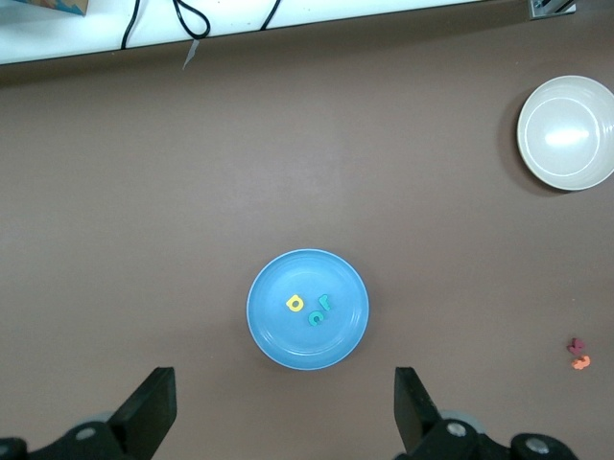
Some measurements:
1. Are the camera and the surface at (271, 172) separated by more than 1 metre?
No
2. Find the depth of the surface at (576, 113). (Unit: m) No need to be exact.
0.66 metres.
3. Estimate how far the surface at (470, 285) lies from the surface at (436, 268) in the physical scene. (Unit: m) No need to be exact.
It's about 0.07 metres.
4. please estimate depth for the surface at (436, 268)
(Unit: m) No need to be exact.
Looks like 0.64 metres.
